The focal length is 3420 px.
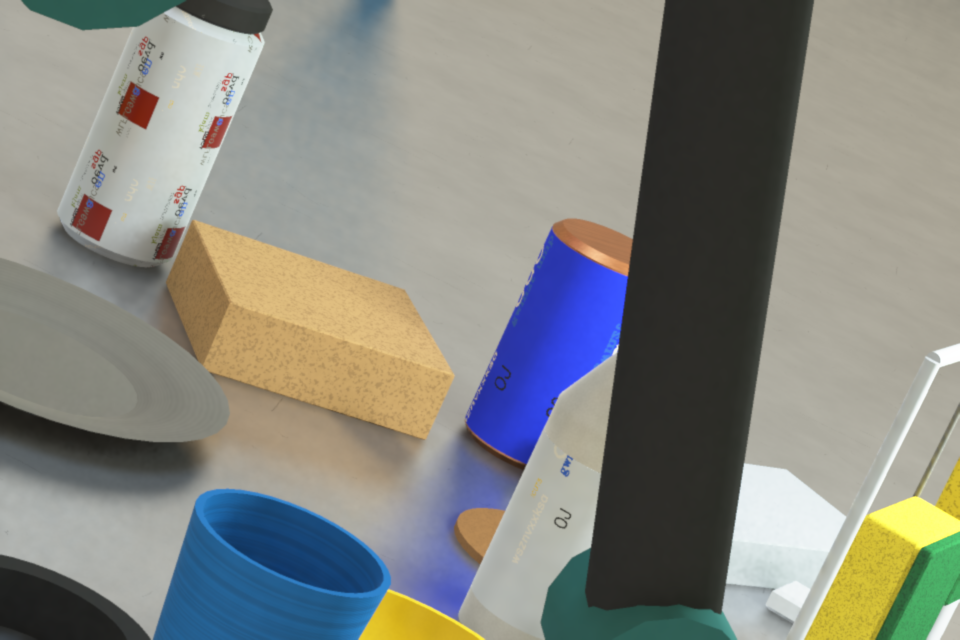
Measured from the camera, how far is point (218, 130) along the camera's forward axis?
5.866ft

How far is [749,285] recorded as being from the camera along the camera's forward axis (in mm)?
1049

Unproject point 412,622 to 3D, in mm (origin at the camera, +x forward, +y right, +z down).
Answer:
(1414, -28, 125)

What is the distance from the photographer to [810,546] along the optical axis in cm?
175.7

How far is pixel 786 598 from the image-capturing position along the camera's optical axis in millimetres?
1714

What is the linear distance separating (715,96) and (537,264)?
2.404 feet

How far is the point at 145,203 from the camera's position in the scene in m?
1.78

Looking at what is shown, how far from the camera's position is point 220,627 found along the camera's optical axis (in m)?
1.19

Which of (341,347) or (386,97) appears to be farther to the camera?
(386,97)

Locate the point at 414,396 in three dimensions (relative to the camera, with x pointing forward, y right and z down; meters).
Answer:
(1.727, -0.033, 0.039)

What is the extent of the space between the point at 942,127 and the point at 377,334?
1590 millimetres

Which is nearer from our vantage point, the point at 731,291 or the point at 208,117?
the point at 731,291

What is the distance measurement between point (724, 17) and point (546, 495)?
1.665ft

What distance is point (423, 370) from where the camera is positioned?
1.72 meters

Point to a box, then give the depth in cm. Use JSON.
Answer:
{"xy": [307, 330], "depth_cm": 169.9}

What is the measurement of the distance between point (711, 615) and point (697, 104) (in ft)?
0.55

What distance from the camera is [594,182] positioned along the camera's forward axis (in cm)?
242.5
